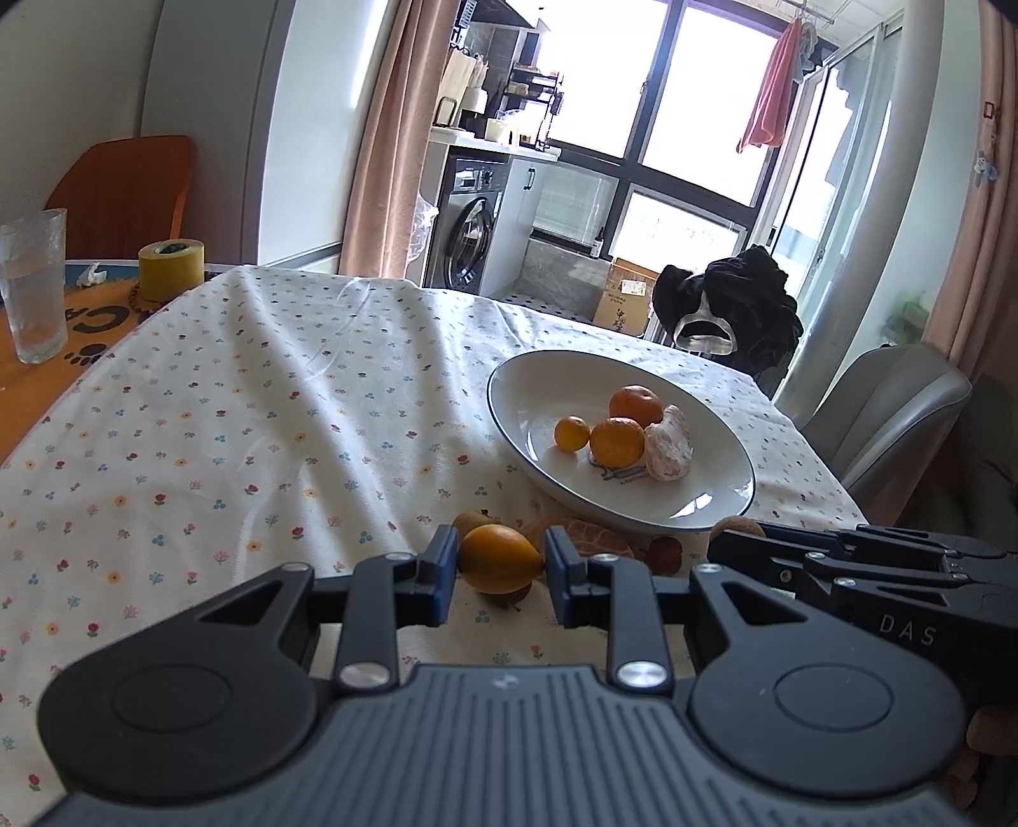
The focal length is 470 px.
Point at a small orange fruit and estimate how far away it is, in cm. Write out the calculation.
Location: (637, 403)
Edges: (612, 396), (663, 413)
Size in pixels = √((663 - 612)² + (413 - 396)²) = 54 px
Physical size ≈ 4.3 cm
Depth = focal length · physical size / size in pixels = 470 · 4.3 / 54 = 37.4 cm
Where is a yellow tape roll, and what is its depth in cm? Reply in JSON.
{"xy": [171, 268], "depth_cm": 38.8}
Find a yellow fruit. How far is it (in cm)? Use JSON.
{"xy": [500, 561], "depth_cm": 13.9}
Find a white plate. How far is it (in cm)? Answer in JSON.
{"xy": [535, 389], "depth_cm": 37.0}
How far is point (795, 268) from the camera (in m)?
1.666
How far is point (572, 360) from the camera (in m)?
0.399
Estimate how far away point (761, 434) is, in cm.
45.5
